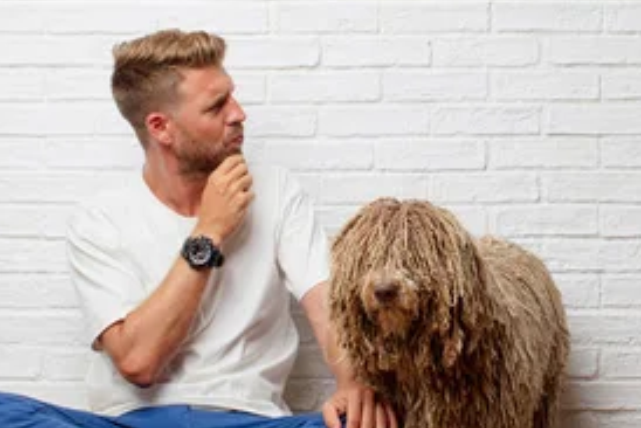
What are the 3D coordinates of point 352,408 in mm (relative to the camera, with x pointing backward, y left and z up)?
(-3011, -59, -357)

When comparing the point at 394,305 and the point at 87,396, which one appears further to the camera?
the point at 87,396

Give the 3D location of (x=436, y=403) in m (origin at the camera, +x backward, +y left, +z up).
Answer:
(-2.98, -0.21, -0.35)

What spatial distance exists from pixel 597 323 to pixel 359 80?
776mm

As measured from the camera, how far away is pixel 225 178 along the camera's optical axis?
329 cm

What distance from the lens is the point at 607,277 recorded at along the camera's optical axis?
3.68 meters

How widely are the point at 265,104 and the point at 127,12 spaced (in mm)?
375

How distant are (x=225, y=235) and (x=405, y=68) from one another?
667 millimetres

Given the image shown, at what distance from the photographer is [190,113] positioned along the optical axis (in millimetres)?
3352

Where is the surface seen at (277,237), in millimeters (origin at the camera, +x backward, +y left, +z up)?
(-3419, 89, -49)

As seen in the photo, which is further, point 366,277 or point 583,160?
point 583,160

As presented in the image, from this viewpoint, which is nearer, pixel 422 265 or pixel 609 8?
pixel 422 265

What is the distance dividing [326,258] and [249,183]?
0.75 ft

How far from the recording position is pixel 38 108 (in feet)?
12.3

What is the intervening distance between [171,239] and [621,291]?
104 centimetres

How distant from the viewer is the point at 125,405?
3338mm

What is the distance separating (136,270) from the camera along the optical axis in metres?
3.36

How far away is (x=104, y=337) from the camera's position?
3284mm

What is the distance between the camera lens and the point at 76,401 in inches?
148

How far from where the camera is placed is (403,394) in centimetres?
302

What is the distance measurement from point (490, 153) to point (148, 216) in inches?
31.6
